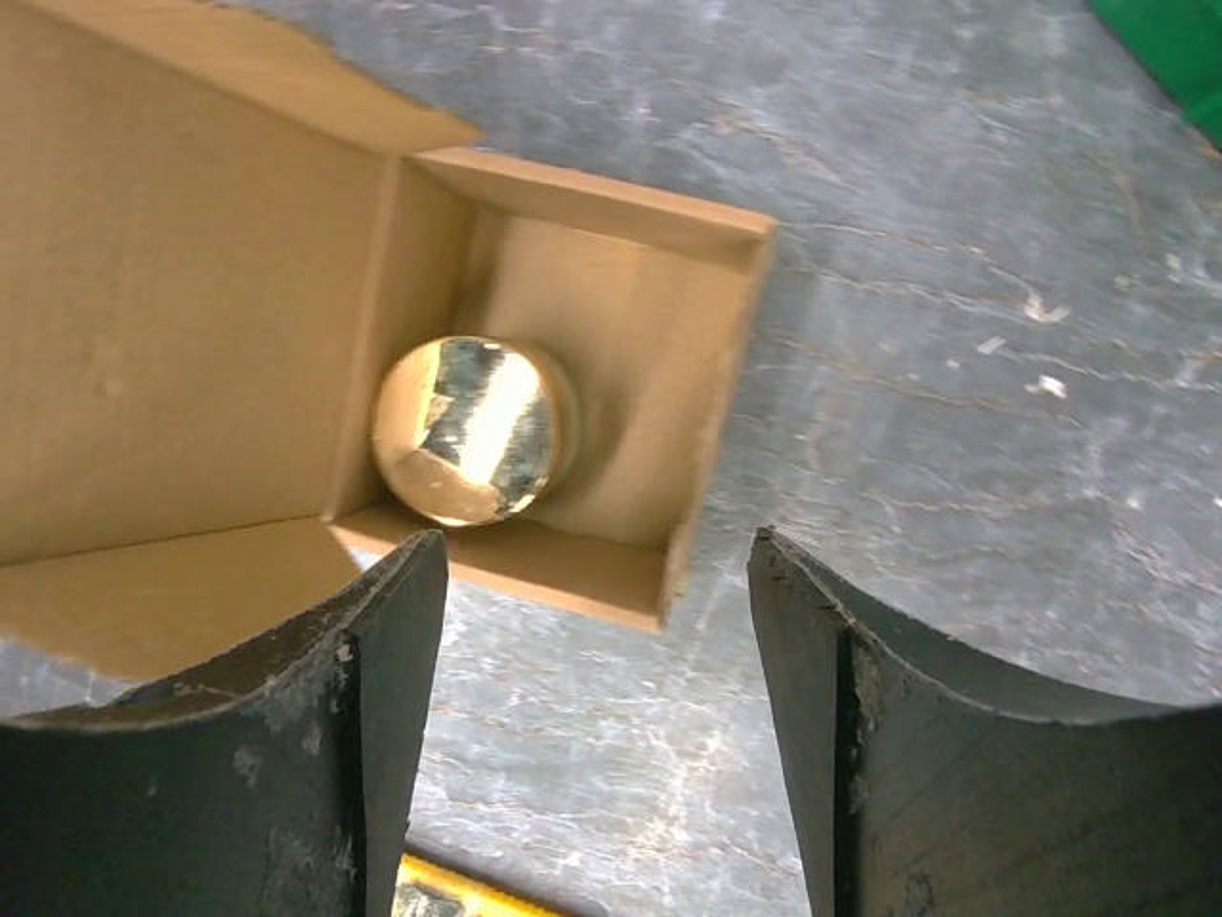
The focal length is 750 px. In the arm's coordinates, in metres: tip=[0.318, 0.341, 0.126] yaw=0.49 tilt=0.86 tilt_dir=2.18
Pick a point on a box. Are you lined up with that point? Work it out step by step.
Box: at (239, 224)
Spot straight below the gripper: (642, 501)
Gap right in the image ~ -0.083 m
Gap up in the image ~ 0.072 m
Image right, in the arm's axes = (cos(yaw), sin(yaw)) = (cos(0.49), sin(0.49)) = (0.882, 0.471)
Image up, in the arm's axes = (-sin(yaw), cos(yaw)) = (-0.471, 0.882)
Move = gap right * image right + gap up * image up = -0.083 * (0.882, 0.471) + 0.072 * (-0.471, 0.882) = (-0.107, 0.024) m
New position = tip + move = (0.318, 0.341) + (-0.107, 0.024) = (0.211, 0.365) m
Distance to move = sqrt((-0.107)**2 + 0.024**2) = 0.110 m
Lined up (within 0.02 m)? 0.110 >= 0.02, so no
